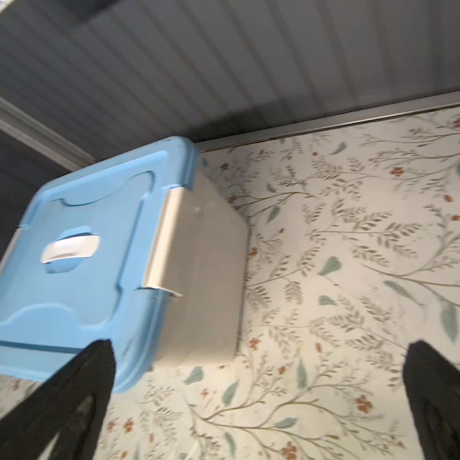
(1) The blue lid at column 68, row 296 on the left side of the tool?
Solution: Yes
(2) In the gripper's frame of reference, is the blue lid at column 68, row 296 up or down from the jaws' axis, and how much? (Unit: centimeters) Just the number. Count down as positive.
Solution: 14.9
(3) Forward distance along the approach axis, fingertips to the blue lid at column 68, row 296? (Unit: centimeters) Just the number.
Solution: 17.1
